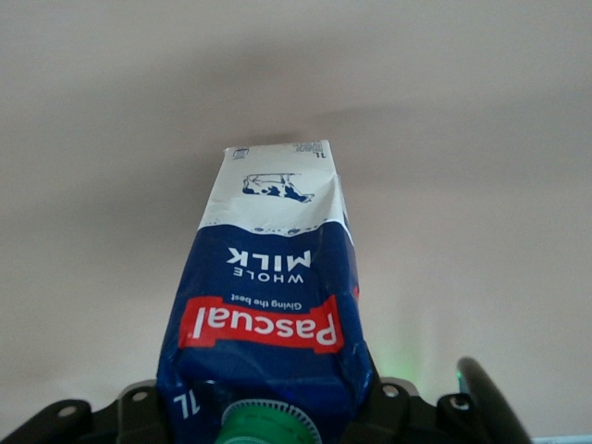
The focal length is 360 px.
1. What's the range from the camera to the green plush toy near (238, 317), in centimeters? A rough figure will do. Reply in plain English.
I can't answer that: there isn't a green plush toy in the photo.
